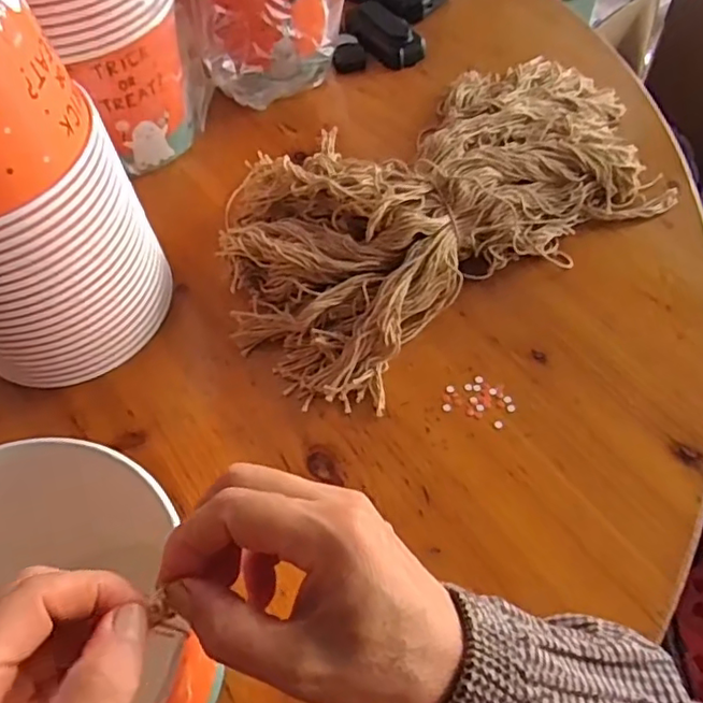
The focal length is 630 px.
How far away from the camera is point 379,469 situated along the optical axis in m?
0.431

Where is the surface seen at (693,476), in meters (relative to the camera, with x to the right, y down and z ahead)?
(0.226, 0.083, 0.414)

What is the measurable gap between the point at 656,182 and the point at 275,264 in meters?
0.356

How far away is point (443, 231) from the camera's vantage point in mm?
488

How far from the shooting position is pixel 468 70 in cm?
64.7

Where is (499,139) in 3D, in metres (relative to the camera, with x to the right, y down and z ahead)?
(0.125, -0.180, 0.531)

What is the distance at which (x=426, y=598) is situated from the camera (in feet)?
0.740

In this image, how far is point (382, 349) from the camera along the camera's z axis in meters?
0.465

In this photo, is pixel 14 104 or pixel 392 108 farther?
pixel 392 108

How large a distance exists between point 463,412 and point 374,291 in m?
0.112

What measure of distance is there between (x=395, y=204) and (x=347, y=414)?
163mm

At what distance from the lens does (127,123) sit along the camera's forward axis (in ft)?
1.834

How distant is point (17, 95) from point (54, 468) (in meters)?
0.201

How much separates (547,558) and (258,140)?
0.470 meters

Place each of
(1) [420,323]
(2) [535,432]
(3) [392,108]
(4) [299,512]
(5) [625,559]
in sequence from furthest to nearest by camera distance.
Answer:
(3) [392,108] → (1) [420,323] → (2) [535,432] → (5) [625,559] → (4) [299,512]

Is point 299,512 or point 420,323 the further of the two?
point 420,323

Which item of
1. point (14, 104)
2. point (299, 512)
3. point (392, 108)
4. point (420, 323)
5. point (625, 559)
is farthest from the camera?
point (392, 108)

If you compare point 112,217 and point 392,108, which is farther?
point 392,108

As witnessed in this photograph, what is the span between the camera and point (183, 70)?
58.6 centimetres

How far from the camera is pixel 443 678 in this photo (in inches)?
8.58

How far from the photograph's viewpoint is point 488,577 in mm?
387

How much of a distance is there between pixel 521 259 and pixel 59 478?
38.0 centimetres

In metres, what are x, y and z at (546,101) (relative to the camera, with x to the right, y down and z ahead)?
(0.177, -0.227, 0.569)
